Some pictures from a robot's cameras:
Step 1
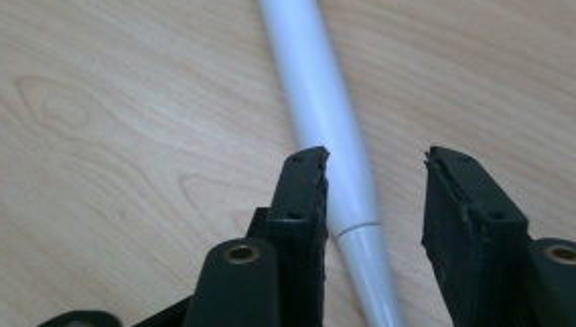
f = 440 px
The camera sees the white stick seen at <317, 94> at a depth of 17 cm.
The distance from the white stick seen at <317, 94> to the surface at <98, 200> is 10 cm.
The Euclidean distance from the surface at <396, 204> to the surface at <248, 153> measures 6 cm.
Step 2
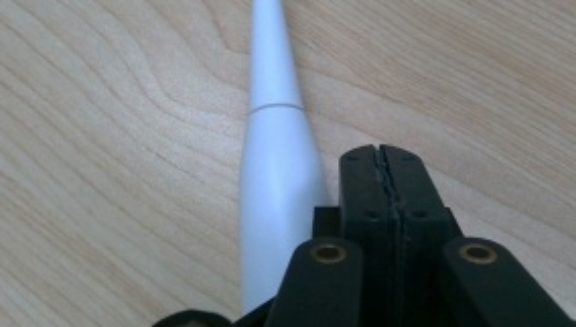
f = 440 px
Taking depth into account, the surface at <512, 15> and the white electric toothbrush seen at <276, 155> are 10 cm apart.
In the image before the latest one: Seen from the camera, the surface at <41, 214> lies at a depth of 19 cm.
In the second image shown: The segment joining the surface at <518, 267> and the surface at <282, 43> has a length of 10 cm.
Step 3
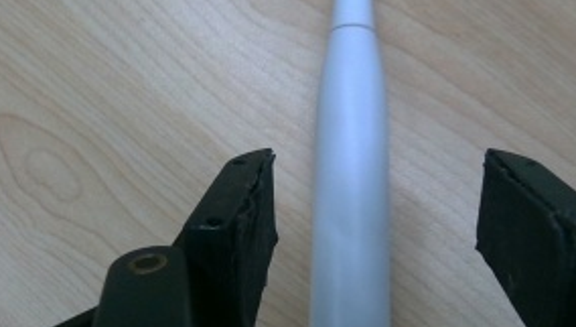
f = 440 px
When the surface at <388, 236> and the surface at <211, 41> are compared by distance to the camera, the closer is the surface at <388, 236>.
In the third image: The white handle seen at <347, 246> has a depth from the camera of 13 cm.
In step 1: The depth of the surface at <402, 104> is 18 cm.
